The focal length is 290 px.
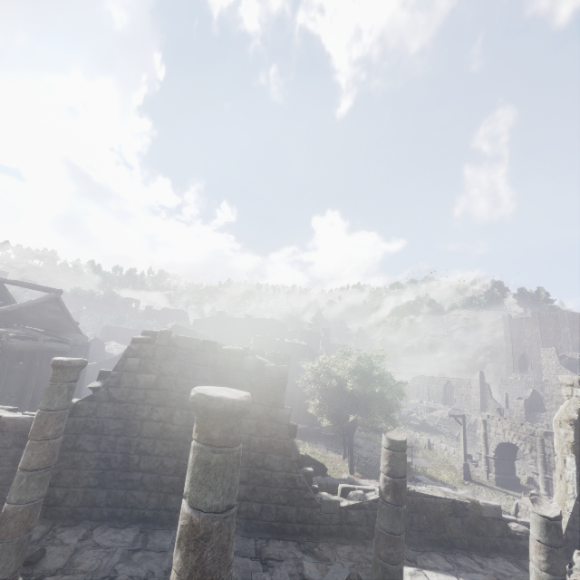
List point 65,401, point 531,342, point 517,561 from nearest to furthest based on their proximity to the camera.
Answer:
point 65,401, point 517,561, point 531,342

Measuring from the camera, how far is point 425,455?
2805 cm

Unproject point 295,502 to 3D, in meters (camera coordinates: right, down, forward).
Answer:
(0.16, 5.95, 8.12)

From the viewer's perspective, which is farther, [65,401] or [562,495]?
[562,495]

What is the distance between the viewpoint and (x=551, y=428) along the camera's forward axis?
21.4m

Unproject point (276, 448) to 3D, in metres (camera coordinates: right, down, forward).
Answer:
(-0.38, 4.55, 8.34)

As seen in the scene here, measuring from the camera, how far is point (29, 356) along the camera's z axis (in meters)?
18.4

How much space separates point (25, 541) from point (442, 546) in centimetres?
1007

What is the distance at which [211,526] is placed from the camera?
2471mm

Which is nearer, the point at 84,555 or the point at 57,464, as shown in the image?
the point at 84,555

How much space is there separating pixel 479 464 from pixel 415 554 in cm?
2208

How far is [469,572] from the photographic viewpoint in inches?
291

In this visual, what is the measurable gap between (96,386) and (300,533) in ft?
22.8

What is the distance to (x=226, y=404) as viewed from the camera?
2.70m

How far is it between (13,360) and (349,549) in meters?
28.4

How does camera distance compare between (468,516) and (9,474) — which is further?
(468,516)

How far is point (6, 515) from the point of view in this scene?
4.98 meters

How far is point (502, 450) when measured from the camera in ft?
76.8

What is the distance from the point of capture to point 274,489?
8094 mm

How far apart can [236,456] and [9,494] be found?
542 centimetres

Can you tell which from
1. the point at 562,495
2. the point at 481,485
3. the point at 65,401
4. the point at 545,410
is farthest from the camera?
the point at 545,410

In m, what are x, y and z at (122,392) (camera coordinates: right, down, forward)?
(-4.68, 2.88, 8.12)

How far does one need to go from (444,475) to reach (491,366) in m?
68.9
